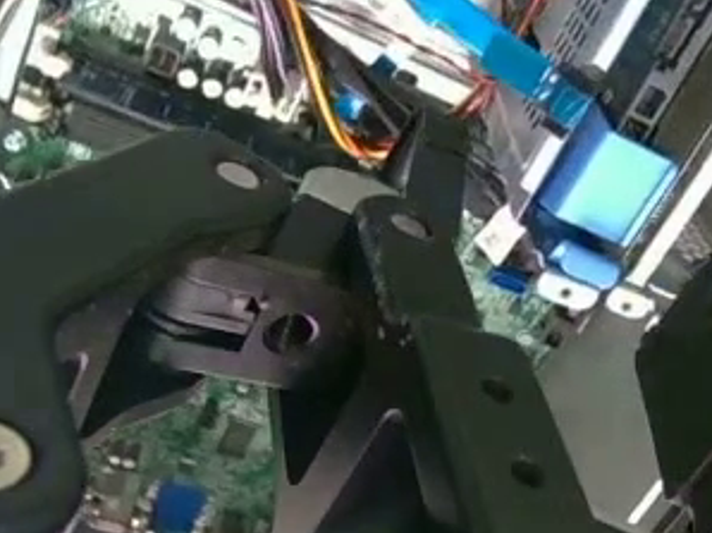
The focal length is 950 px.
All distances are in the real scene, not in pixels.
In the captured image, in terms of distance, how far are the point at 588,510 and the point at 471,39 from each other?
0.136 m

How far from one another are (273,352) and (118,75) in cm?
27.7

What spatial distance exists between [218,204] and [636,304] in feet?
0.575

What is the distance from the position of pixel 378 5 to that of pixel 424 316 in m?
0.238

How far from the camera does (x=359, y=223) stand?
0.362 ft

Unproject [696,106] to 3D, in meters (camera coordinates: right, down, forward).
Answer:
(0.085, -0.040, 0.228)

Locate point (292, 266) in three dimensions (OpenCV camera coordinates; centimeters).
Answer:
(-0.7, 0.0, 10.6)

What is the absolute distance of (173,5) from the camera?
357 mm

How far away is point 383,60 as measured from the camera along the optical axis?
0.322 m

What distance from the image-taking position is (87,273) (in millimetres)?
86

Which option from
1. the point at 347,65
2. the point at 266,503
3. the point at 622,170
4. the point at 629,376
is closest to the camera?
the point at 622,170

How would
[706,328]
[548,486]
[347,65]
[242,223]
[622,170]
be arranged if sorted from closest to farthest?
[548,486] < [242,223] < [706,328] < [622,170] < [347,65]

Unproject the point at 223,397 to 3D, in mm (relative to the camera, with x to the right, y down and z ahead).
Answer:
(-59, 60, 444)

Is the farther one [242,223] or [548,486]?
[242,223]

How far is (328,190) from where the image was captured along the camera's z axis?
0.384 ft

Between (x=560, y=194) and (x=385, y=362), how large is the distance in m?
0.157

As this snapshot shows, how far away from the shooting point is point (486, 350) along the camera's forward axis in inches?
3.56

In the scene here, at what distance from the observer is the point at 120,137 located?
14.72 inches

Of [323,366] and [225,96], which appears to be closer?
[323,366]

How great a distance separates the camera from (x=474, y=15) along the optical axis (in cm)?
19.4

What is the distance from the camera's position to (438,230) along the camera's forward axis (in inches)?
4.55

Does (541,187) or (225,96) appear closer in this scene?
(541,187)

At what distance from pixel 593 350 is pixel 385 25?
0.530 feet
